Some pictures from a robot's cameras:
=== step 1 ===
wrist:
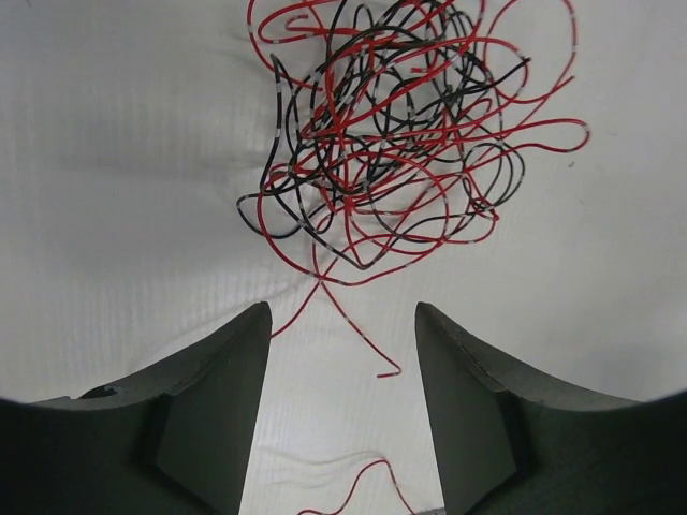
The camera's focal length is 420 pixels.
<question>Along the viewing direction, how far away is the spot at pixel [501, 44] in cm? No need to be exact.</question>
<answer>The camera is 20cm from the spot at pixel [501, 44].</answer>
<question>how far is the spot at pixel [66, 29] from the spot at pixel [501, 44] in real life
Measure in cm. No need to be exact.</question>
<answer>It's about 19cm.</answer>
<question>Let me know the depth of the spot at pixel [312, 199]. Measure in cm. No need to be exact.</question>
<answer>It's about 20cm away.</answer>
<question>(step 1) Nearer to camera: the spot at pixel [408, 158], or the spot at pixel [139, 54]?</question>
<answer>The spot at pixel [139, 54] sits closer.</answer>
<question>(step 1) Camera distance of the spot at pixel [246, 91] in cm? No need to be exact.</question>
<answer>The depth is 17cm.</answer>
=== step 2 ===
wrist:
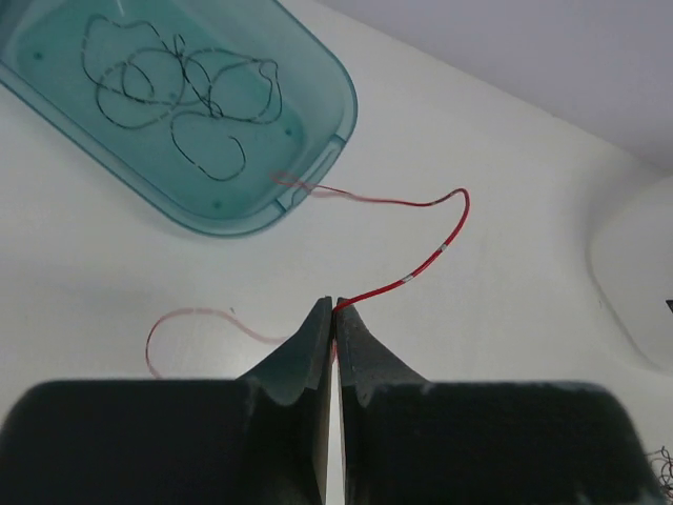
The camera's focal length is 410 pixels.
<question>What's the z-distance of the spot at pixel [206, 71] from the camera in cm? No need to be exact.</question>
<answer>49cm or so.</answer>
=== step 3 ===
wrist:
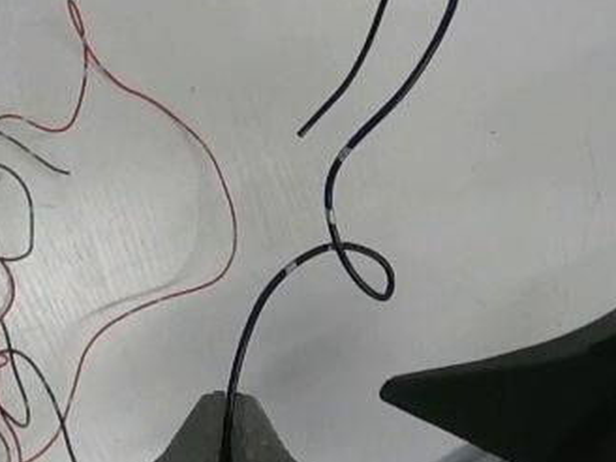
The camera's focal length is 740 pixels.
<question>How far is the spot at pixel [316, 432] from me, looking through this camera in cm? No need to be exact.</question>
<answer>42cm or so.</answer>
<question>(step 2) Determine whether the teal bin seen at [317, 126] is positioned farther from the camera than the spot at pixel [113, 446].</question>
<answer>yep</answer>
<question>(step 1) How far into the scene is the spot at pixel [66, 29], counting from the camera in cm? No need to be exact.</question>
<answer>15cm, roughly.</answer>
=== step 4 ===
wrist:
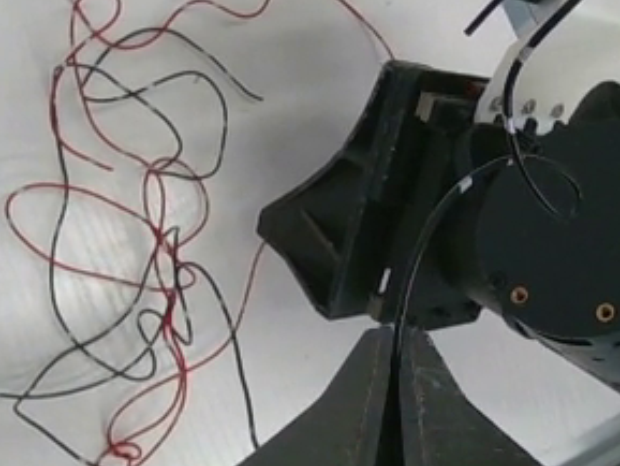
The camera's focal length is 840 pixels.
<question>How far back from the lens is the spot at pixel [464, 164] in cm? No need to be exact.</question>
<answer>I'd say 27cm.</answer>
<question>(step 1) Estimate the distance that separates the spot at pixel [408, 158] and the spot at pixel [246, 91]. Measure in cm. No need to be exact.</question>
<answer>About 8cm apart.</answer>
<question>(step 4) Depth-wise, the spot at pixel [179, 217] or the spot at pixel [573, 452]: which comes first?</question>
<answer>The spot at pixel [179, 217] is nearer.</answer>
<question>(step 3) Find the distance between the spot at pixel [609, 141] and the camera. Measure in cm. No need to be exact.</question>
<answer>About 57cm.</answer>
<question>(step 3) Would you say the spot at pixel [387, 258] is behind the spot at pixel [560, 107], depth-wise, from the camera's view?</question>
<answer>nope</answer>
